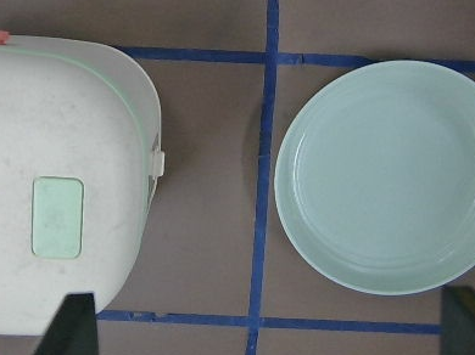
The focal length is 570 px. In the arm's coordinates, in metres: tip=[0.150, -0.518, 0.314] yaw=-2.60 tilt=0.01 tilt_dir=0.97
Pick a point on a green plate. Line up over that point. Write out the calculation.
Green plate: at (397, 173)
Going straight down, the gripper lands at: (240, 121)
Offset right in the picture ≈ 0.133 m
Offset up in the picture ≈ -0.046 m
Picture right, in the arm's axes = (cos(yaw), sin(yaw)) = (cos(-2.60), sin(-2.60)) = (-0.857, -0.516)
Picture up, in the arm's axes = (-sin(yaw), cos(yaw)) = (0.516, -0.857)
Move = offset right × picture right + offset up × picture up = 0.133 × (-0.857, -0.516) + (-0.046) × (0.516, -0.857) = (-0.138, -0.029) m
Target = tip + move = (0.150, -0.518) + (-0.138, -0.029) = (0.012, -0.547) m
Length of the move = √((-0.138)² + (-0.029)²) = 0.141 m
Lined up before moving (within 0.02 m)? 0.141 ≥ 0.02, so no
